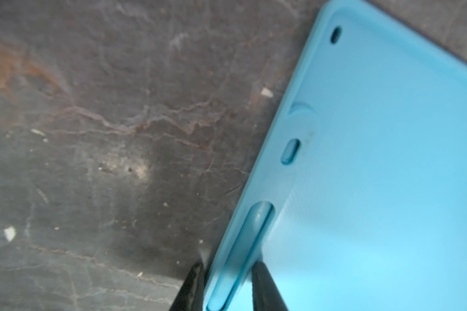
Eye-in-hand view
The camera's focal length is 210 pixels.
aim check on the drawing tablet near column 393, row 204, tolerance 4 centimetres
no
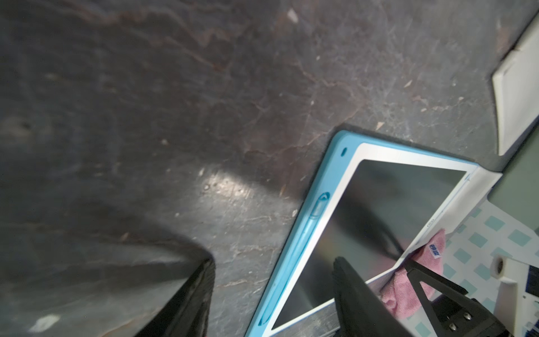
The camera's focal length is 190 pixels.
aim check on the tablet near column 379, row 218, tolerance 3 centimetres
no
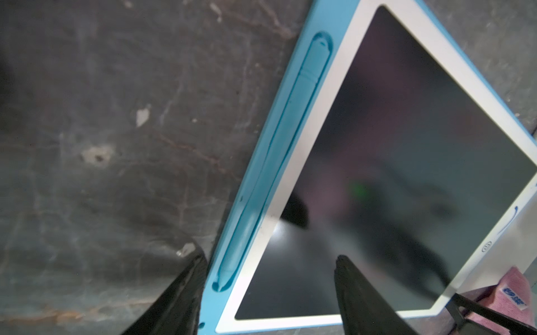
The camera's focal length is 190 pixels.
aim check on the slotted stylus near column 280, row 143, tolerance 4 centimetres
no
